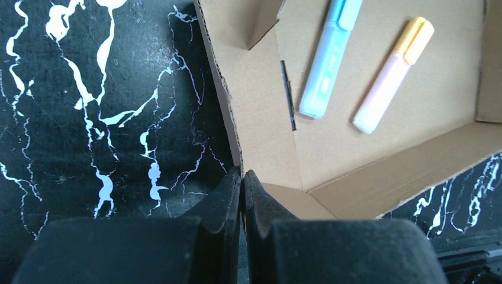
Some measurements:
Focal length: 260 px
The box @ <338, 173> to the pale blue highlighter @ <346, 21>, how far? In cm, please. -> 13.3 centimeters
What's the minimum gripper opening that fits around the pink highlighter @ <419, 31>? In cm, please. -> 2.2 centimeters
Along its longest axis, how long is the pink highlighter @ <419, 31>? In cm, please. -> 11.8 centimeters
